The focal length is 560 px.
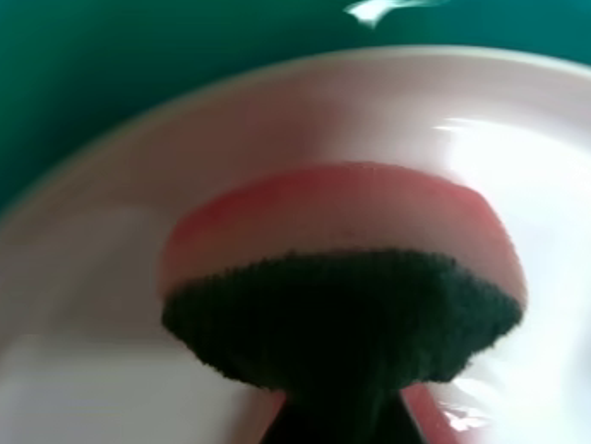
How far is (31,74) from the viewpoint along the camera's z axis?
0.10m

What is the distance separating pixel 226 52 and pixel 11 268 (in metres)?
0.06

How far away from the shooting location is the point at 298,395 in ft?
0.25

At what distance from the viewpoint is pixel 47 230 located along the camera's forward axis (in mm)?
107

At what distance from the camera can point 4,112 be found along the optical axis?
0.10m

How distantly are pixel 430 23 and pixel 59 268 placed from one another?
0.273 ft

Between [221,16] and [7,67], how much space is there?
37 mm

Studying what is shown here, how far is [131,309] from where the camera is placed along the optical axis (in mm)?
113

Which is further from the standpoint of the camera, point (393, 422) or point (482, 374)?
point (482, 374)

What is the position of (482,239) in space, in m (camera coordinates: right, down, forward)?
(0.034, 0.003, 0.099)

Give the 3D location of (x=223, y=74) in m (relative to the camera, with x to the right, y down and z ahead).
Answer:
(-0.013, -0.026, 0.099)

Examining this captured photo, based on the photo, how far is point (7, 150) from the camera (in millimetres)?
101

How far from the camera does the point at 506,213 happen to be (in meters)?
0.11

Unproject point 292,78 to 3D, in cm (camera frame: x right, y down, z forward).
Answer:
(0.0, -2.6, 10.0)

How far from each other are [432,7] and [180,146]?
5.2cm

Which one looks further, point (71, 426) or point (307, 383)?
point (71, 426)

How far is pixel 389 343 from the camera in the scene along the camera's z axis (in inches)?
2.95

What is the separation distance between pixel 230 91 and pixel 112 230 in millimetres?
34

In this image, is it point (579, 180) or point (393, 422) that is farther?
point (579, 180)

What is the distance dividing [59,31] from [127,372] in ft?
0.22

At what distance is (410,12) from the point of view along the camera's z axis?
98 mm
